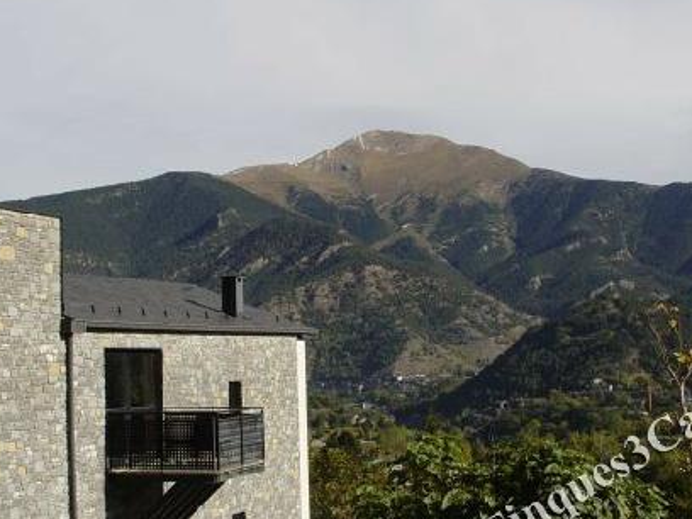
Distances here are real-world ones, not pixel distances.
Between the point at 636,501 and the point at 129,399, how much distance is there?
8.06 m

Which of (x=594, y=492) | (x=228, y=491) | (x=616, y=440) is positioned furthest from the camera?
(x=616, y=440)

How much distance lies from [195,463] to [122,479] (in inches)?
43.9

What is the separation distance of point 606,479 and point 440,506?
2399 mm

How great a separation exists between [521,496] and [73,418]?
6440 mm

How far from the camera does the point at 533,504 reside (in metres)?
13.3

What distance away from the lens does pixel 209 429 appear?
53.9 ft

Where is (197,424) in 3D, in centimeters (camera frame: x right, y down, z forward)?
(-233, 260, 1647)

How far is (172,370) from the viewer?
17.6 m

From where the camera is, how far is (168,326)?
17.4 meters

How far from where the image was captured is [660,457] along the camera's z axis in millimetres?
41833

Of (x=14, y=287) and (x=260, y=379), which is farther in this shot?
(x=260, y=379)

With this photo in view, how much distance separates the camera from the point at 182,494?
1652 centimetres

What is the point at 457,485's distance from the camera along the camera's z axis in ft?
48.1

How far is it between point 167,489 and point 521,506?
6147 mm

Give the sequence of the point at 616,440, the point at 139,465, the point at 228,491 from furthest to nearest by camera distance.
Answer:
the point at 616,440
the point at 228,491
the point at 139,465

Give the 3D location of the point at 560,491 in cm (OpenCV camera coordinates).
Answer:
(272, 294, 1310)

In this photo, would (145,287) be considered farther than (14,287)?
Yes

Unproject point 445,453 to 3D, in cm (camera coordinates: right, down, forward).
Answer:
(167, 327, 1747)

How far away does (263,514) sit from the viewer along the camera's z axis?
20550 mm

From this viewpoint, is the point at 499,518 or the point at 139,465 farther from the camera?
the point at 139,465

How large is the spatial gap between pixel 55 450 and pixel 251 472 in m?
3.86

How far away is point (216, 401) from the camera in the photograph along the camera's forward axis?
1876 cm
